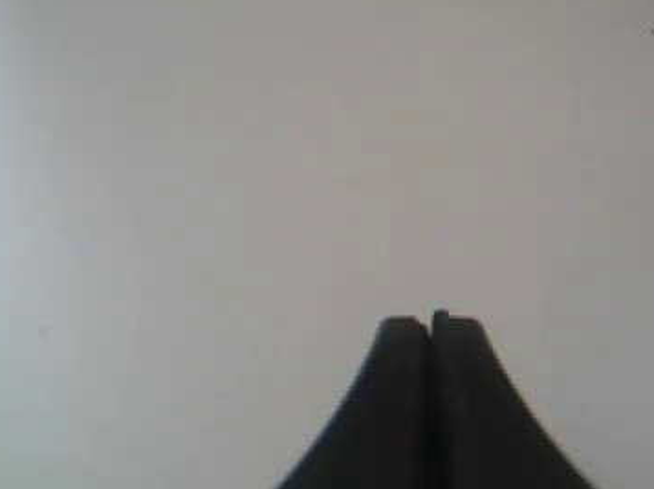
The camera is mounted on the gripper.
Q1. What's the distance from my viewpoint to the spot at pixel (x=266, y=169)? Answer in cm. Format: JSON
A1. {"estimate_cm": 33.1}

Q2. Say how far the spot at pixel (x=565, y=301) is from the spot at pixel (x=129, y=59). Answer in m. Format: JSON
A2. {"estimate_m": 0.208}

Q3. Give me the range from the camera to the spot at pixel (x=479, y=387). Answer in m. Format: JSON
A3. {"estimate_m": 0.096}

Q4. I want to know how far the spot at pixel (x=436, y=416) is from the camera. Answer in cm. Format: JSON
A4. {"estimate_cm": 9.2}

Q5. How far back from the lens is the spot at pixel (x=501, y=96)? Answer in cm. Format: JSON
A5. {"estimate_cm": 35.8}

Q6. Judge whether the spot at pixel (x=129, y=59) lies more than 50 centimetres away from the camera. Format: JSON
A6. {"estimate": false}

